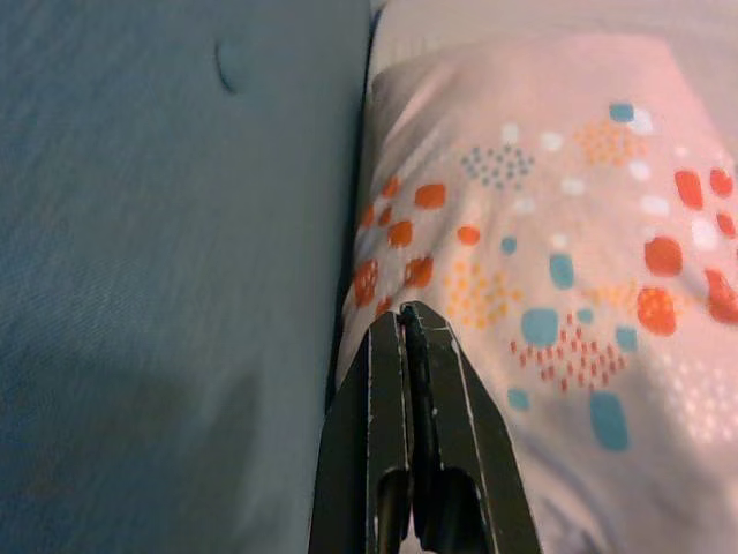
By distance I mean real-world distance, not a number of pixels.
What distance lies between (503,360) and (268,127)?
0.208m

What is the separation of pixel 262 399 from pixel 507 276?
0.193 m

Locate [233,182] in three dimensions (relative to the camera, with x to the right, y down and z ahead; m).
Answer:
(-0.063, -0.042, 0.212)

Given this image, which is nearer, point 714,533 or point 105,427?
point 105,427

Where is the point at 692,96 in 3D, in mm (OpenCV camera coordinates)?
(306, -173, 457)

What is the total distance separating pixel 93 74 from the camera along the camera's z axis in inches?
4.89

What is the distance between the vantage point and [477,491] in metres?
0.065

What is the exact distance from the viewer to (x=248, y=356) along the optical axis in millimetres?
230

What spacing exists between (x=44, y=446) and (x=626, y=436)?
30.2 centimetres

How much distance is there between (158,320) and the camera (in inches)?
6.11

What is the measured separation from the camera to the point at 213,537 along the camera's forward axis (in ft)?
0.654

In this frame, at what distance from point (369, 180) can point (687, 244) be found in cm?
30.2

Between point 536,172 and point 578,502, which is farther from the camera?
point 536,172

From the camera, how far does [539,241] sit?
0.349 m

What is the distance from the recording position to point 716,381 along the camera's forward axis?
12.16 inches

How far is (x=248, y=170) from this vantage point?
22.9 cm

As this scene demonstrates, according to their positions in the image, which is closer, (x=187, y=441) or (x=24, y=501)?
(x=24, y=501)

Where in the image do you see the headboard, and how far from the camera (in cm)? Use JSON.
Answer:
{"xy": [174, 231], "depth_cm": 16.4}
